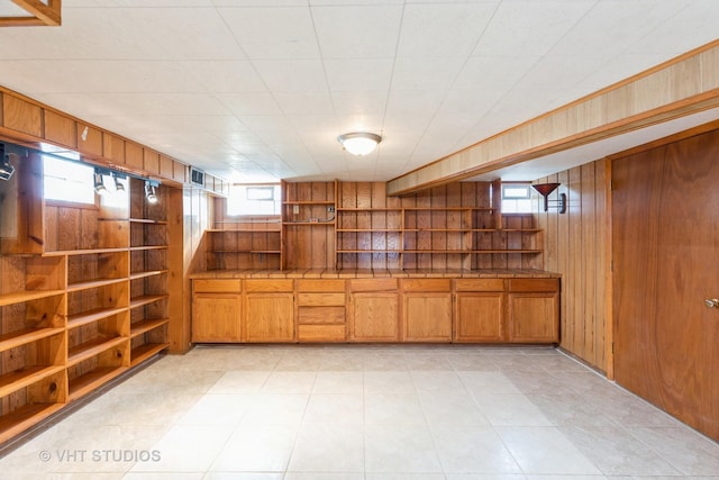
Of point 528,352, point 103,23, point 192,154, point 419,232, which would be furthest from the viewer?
point 419,232

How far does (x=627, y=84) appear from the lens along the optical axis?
170 centimetres

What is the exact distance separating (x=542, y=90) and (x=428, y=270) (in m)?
2.98

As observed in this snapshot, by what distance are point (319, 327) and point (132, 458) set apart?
2232 millimetres

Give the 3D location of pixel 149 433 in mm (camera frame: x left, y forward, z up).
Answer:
(1495, 2326, -1379)

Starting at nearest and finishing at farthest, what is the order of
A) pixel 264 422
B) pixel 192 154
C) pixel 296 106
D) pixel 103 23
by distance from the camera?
pixel 103 23, pixel 296 106, pixel 264 422, pixel 192 154

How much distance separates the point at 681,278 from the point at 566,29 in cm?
224

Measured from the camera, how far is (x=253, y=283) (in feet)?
13.3

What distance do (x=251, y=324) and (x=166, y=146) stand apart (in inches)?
87.7

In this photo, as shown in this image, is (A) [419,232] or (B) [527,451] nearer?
(B) [527,451]

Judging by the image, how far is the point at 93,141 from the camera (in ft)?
7.95

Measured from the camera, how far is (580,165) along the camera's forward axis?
3.54 metres

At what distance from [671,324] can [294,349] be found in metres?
3.63

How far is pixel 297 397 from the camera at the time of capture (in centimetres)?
285

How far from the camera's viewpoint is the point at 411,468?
1.97m

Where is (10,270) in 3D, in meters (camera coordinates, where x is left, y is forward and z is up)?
(2.50, 2.34, -0.22)

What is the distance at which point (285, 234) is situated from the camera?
4672 mm

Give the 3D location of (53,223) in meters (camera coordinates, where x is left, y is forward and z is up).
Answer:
(2.56, 2.72, 0.14)

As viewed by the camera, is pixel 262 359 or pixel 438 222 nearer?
pixel 262 359

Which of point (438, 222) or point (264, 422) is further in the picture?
point (438, 222)

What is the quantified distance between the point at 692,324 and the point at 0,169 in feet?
15.6

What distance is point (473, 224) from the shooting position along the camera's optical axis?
462 centimetres

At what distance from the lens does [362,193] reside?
4.74m
